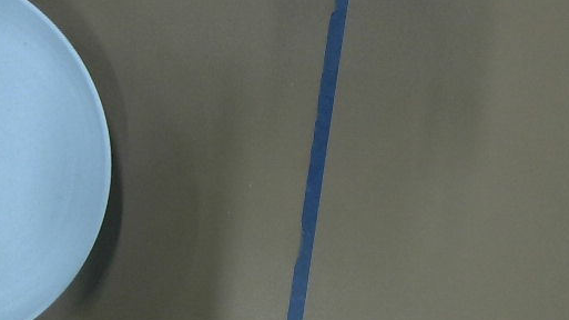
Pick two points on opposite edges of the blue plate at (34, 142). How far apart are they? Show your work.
Actual span ≈ 17.8 cm
Edges: (35, 8), (35, 317)
Span in pixels = 317 − 8 = 309 px
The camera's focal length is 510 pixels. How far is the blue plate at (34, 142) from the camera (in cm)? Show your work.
Distance from the camera = focal length × actual span / span in pixels = 510 × 17.8 / 309 = 29.4 cm
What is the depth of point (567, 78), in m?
0.33
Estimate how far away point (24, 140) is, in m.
0.32
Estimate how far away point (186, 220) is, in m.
0.32
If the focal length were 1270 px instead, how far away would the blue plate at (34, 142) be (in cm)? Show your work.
Distance from the camera = focal length × actual span / span in pixels = 1270 × 17.8 / 309 = 73.2 cm
